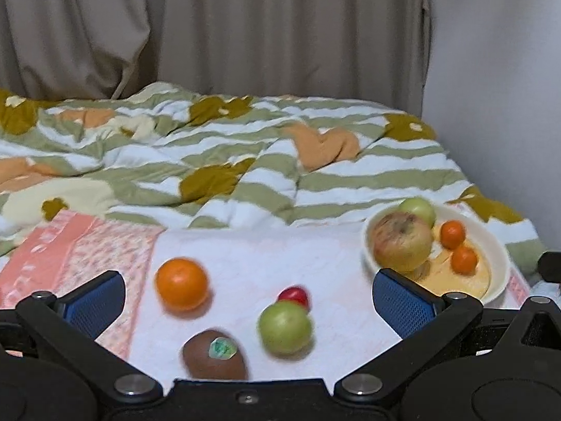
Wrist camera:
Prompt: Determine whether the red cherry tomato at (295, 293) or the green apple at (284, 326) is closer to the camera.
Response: The green apple

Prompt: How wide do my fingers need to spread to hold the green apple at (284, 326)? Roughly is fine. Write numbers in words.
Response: Five centimetres

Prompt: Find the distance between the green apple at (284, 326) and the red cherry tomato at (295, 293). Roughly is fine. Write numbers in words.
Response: Six centimetres

